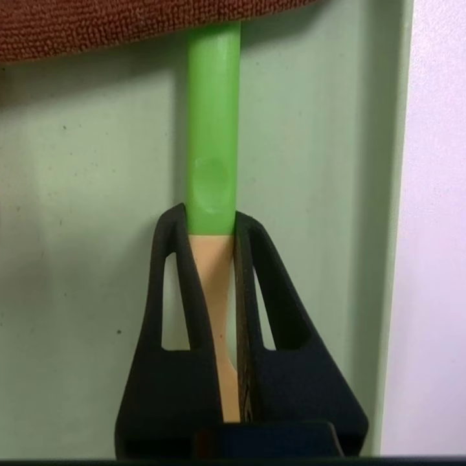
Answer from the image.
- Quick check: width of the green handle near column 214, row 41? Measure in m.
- 0.013 metres
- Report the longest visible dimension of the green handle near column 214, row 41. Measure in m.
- 0.053 metres
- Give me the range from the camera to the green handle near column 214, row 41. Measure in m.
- 0.103 metres
